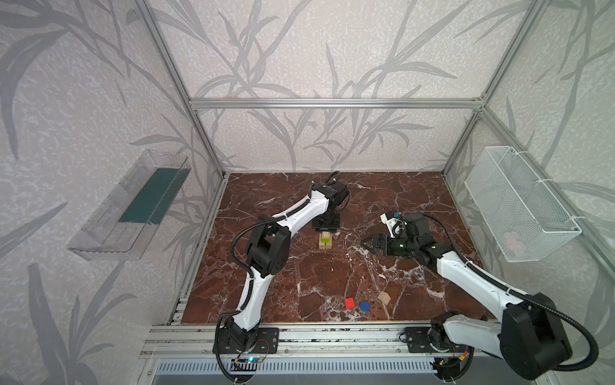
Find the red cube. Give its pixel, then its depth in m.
(349, 302), 0.826 m
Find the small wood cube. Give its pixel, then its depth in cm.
(384, 297), 82.6 cm
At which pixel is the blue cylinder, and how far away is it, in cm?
(364, 305), 82.4 cm
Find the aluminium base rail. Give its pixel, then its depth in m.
(333, 338), 0.765 m
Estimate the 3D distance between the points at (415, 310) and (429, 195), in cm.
55.2
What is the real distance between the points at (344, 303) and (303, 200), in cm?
42.4
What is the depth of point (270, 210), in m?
1.09
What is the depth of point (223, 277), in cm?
88.9
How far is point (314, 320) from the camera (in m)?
0.79
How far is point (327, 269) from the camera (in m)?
0.91
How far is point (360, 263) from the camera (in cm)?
92.5
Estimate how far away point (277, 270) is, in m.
0.57
